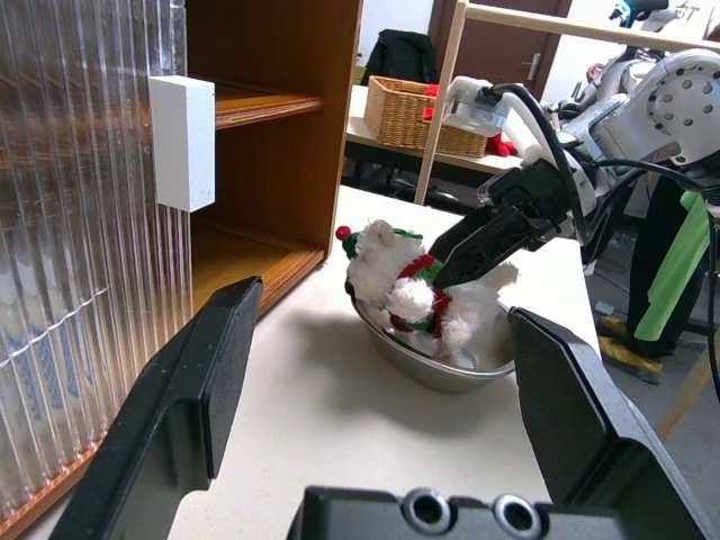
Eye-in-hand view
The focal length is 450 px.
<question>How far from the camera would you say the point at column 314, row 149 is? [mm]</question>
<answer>The point at column 314, row 149 sits about 441 millimetres away.</answer>
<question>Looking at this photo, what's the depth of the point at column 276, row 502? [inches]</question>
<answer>Around 9.8 inches.</answer>
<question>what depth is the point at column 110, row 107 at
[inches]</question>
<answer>I'd estimate 7.0 inches.</answer>
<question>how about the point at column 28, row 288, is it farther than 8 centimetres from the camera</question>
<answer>yes</answer>
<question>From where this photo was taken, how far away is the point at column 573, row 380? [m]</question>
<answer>Estimated at 0.080 metres.</answer>
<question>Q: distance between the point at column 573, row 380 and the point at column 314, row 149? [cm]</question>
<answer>~39.7 centimetres</answer>
